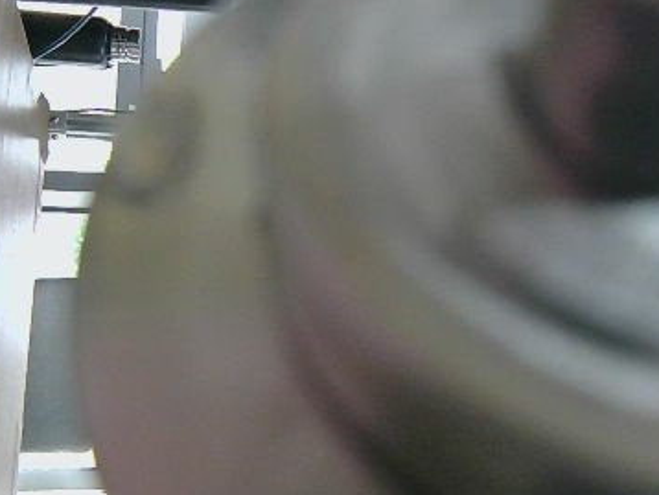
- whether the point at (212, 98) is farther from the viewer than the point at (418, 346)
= Yes
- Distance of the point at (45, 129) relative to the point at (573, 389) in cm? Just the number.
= 118.1
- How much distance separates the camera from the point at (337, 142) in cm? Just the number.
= 13.8
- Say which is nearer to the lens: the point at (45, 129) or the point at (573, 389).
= point at (573, 389)
